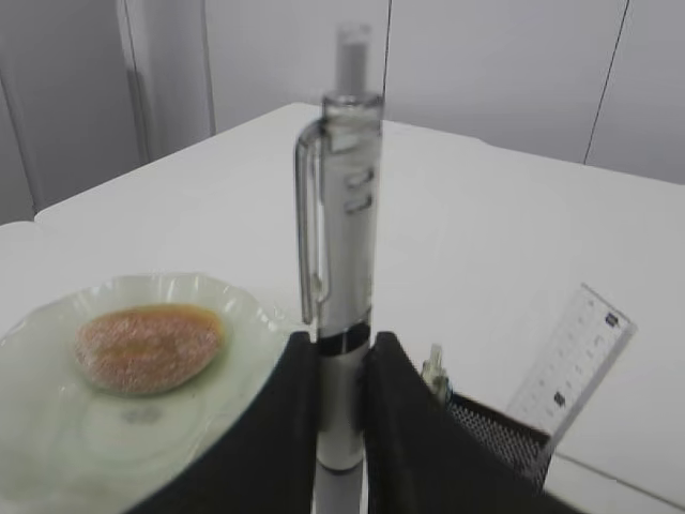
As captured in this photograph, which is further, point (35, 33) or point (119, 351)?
point (35, 33)

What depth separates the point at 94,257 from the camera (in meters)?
0.632

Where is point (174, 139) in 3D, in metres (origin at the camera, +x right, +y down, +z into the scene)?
(-0.458, -0.262, 1.423)

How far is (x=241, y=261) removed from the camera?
62.1 centimetres

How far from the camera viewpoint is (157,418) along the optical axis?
421 millimetres

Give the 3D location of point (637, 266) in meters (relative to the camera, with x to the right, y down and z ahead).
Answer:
(0.338, 0.034, 0.611)

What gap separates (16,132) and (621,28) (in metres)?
1.138

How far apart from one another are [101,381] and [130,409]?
3.2 centimetres

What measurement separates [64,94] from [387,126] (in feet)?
2.388

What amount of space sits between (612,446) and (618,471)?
2.2 centimetres

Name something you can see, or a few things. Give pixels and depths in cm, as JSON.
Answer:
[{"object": "pen holder", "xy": [502, 436], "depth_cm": 29.3}, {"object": "bread", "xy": [149, 347], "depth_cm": 41.8}, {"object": "ruler", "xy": [574, 364], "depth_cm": 24.9}, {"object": "plate", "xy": [64, 386], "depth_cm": 42.6}]

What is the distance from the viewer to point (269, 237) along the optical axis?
0.669m

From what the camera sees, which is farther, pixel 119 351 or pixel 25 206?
pixel 25 206

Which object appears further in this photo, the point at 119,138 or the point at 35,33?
the point at 119,138

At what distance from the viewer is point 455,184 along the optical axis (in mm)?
804

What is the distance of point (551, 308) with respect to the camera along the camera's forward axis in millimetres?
544

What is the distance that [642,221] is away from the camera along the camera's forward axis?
701 mm

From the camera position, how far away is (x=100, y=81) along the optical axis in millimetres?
1258
